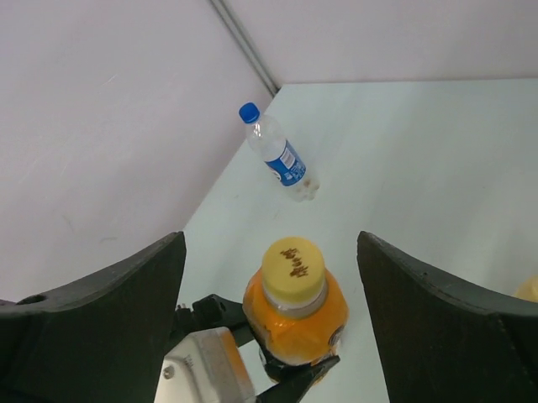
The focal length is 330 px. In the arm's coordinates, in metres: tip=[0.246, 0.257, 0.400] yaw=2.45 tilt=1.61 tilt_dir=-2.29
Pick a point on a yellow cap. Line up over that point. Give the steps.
Yellow cap: at (292, 264)
Where the gripper would land: (281, 251)
Offset right in the picture ≈ 0.003 m
Offset up in the picture ≈ -0.007 m
Picture right, in the arm's axes = (cos(yaw), sin(yaw)) = (cos(2.45), sin(2.45)) = (-0.770, 0.638)
Picture up, in the arm's axes = (-sin(yaw), cos(yaw)) = (-0.638, -0.770)
Move = offset right × picture right + offset up × picture up = 0.003 × (-0.770, 0.638) + (-0.007) × (-0.638, -0.770) = (0.002, 0.007) m
New position = tip + move = (0.246, 0.257) + (0.002, 0.007) = (0.248, 0.264) m
Distance to move = √(0.002² + 0.007²) = 0.007 m
Lined up already (within 0.02 m)? 0.007 < 0.02, so yes
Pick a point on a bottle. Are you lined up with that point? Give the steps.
Bottle: at (266, 138)
Where the gripper would land: (281, 251)
Offset right in the picture ≈ -0.116 m
Offset up in the picture ≈ 0.358 m
Picture right, in the arm's axes = (cos(yaw), sin(yaw)) = (cos(2.45), sin(2.45)) = (-0.770, 0.638)
Picture up, in the arm's axes = (-sin(yaw), cos(yaw)) = (-0.638, -0.770)
Move = offset right × picture right + offset up × picture up = -0.116 × (-0.770, 0.638) + 0.358 × (-0.638, -0.770) = (-0.139, -0.350) m
New position = tip + move = (0.246, 0.257) + (-0.139, -0.350) = (0.107, -0.093) m
Distance to move = √((-0.139)² + (-0.350)²) = 0.377 m
Lined up (within 0.02 m)? 0.377 ≥ 0.02, so no
